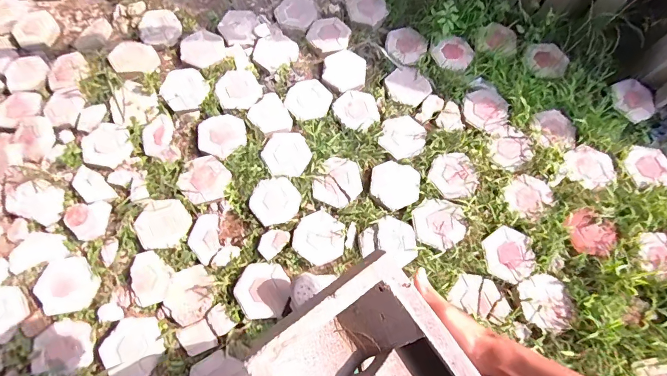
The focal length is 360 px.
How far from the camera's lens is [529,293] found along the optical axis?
1353mm

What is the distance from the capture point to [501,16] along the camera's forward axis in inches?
64.66

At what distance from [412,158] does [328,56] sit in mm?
629

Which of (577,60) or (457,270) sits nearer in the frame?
(457,270)

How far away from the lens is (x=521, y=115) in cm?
154.4

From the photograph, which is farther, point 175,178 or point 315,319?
point 175,178

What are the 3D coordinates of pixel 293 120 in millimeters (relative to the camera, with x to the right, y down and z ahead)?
(-177, -297, 1597)

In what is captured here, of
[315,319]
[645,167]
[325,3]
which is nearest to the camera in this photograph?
[315,319]

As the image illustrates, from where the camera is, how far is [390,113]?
62.97 inches

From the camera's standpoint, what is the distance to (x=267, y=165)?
1.533 m

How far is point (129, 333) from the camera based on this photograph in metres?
1.307

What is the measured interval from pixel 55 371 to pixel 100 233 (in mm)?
490

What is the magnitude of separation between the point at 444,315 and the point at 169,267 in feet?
4.003

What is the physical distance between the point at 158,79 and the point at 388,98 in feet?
3.314

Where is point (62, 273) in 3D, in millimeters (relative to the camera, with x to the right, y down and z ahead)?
(-1021, 320, 1371)

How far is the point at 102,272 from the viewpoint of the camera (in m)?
1.380

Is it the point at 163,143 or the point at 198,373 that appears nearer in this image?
the point at 198,373

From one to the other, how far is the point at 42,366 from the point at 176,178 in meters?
0.788

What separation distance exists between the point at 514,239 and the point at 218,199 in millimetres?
1183

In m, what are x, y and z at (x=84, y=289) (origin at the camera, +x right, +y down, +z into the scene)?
(-0.928, 0.377, 1.353)

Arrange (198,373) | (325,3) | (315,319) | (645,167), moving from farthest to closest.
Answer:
1. (325,3)
2. (645,167)
3. (198,373)
4. (315,319)

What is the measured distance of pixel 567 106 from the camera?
1563 mm

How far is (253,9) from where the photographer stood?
1.792 metres
